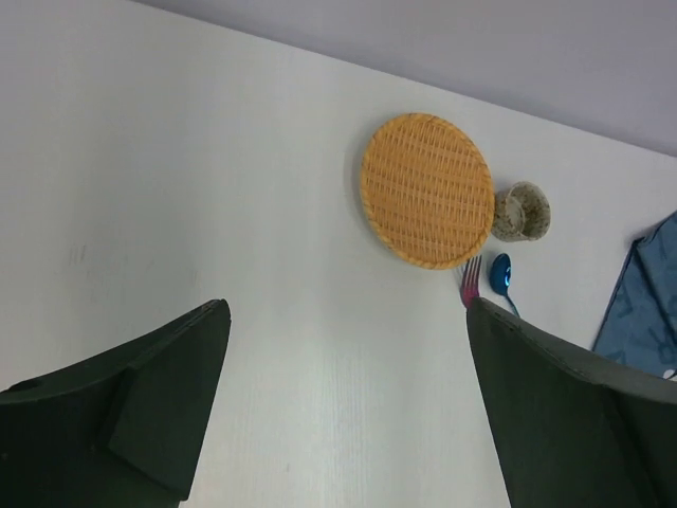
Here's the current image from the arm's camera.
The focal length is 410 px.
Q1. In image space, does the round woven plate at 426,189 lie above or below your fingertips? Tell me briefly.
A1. In the picture, the round woven plate at 426,189 is above the fingertips.

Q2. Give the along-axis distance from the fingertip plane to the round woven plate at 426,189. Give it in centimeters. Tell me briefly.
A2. 27.8 centimetres ahead.

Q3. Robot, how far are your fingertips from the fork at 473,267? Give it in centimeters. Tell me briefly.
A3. Estimated at 37.9 centimetres.

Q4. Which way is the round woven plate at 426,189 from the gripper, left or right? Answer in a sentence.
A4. It's right for the round woven plate at 426,189.

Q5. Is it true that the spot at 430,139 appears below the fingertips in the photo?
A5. No.

